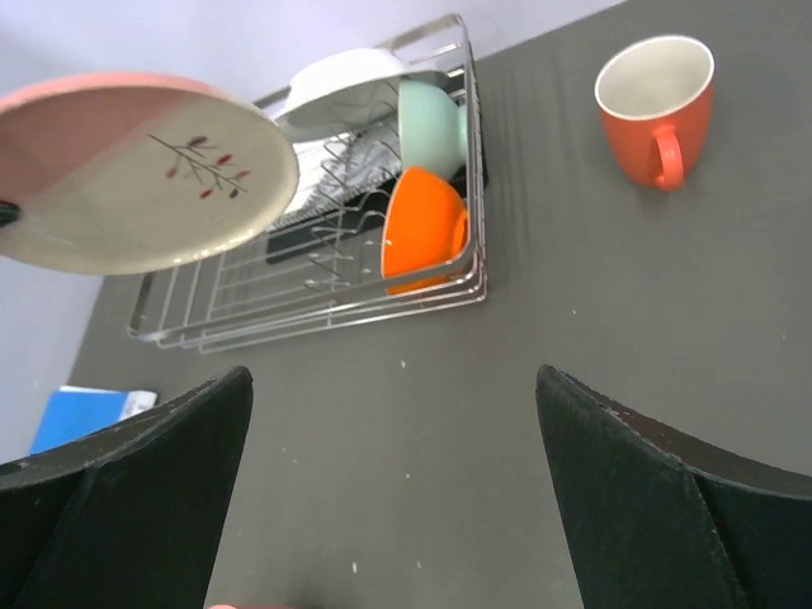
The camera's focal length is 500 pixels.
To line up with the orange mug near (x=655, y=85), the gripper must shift right.
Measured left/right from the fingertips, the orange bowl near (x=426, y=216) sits 0.8 inches to the right.
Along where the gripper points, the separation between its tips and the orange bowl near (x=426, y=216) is 9.1 inches.
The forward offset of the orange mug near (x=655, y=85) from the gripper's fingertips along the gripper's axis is 13.0 inches.
